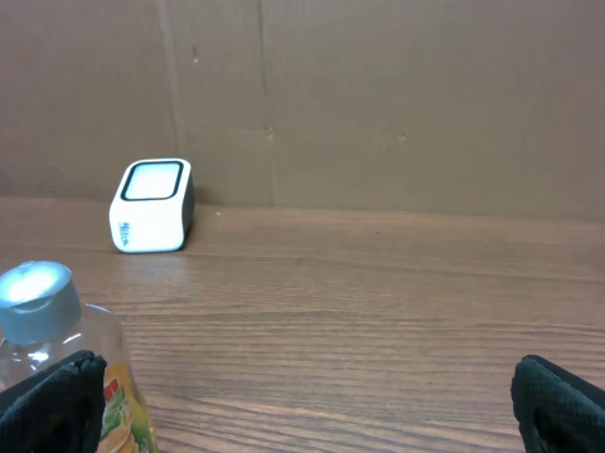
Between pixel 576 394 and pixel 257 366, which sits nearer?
pixel 576 394

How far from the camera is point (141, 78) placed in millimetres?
612

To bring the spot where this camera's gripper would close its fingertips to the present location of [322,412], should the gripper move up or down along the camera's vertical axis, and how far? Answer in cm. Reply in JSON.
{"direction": "down", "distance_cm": 10.4}

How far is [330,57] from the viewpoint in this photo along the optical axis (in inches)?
21.68

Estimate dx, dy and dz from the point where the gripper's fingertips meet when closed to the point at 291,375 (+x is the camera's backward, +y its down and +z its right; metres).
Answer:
(-0.241, 0.088, -0.012)

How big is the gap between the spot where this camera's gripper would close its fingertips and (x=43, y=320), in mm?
144

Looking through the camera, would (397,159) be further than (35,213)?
No

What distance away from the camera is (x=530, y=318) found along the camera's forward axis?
0.387 m

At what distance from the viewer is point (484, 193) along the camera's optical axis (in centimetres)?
58.9

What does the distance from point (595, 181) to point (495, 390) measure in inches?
15.87

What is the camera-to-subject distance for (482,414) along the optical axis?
0.294 m

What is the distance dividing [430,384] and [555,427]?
263 millimetres

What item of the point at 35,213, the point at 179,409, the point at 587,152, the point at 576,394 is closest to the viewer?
the point at 576,394

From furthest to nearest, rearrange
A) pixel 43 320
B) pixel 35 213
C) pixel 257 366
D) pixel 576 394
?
pixel 35 213 → pixel 257 366 → pixel 43 320 → pixel 576 394

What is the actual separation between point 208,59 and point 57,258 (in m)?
0.334

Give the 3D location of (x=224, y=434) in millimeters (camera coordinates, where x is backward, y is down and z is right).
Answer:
(-290, 147, -54)

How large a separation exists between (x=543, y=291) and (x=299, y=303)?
0.859 feet

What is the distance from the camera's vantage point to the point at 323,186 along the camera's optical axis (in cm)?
63.1

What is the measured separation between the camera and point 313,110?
1.918ft

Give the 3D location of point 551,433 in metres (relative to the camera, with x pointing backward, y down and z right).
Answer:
(-0.080, 0.042, 0.050)

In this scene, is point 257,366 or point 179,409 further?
point 257,366

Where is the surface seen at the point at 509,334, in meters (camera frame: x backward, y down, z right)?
(-0.368, 0.099, 0.191)

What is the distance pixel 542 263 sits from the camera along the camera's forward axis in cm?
47.6

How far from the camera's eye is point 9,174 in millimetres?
734

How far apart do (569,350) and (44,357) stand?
0.387 meters

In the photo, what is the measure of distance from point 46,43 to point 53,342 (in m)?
0.605

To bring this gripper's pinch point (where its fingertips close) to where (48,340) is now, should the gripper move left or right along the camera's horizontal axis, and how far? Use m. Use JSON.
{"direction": "left", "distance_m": 0.116}
